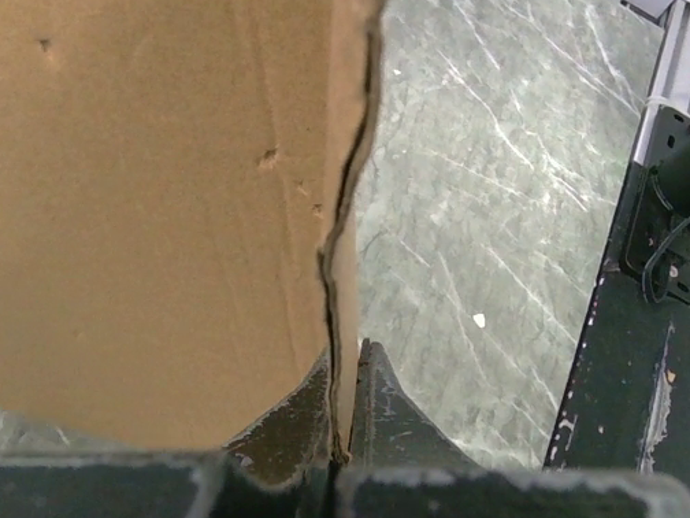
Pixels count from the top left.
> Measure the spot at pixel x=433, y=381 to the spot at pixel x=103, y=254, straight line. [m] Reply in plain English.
Just about 0.249 m.
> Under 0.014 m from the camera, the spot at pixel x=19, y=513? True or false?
False.
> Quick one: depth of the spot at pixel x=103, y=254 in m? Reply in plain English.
Close to 0.168 m.
